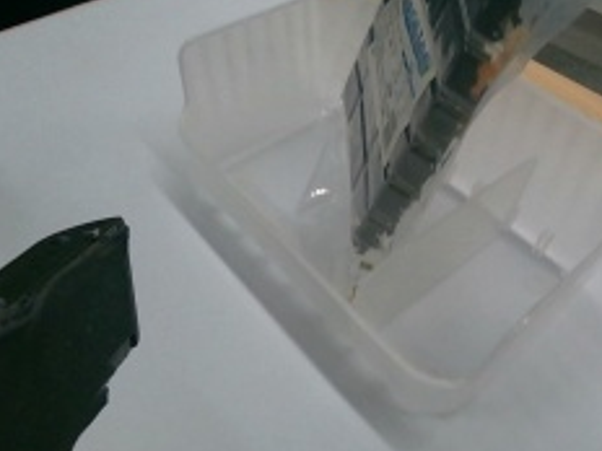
Figure out whether point (470, 3) or point (107, 110) is nearer the camera. Answer: Point (470, 3).
Point (180, 187) closer than point (587, 346)? Answer yes or no. Answer: No.
Depth to point (149, 400), please. Answer: 28.4 cm.
Depth to point (164, 304), please. Answer: 31.7 cm.
